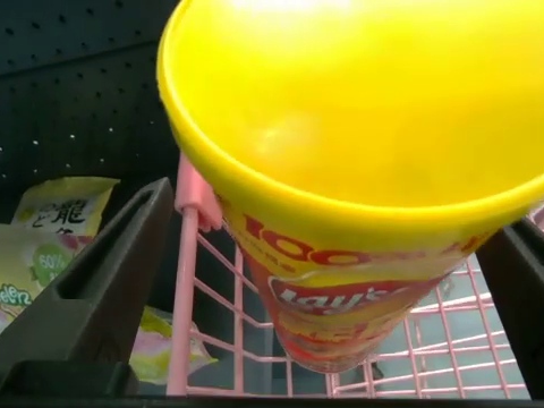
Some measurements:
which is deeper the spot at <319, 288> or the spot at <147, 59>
the spot at <147, 59>
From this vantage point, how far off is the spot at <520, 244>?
8.5 centimeters
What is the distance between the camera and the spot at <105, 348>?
7.6 centimeters
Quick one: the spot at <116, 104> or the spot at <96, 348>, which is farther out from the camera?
the spot at <116, 104>
